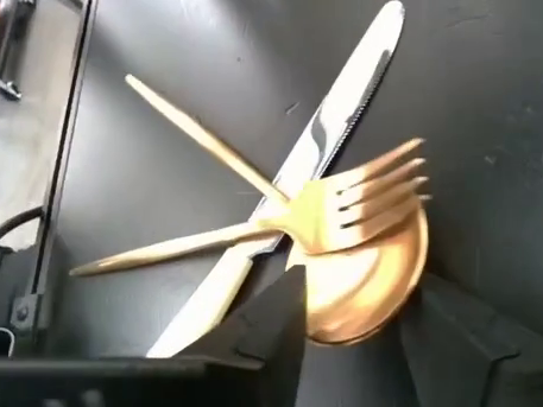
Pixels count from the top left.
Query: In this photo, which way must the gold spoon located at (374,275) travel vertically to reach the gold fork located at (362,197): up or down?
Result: up
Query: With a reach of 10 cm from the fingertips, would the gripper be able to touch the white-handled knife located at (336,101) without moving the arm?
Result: Yes
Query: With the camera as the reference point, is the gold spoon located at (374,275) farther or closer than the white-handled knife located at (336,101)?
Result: closer
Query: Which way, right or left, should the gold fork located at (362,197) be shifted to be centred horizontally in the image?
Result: left
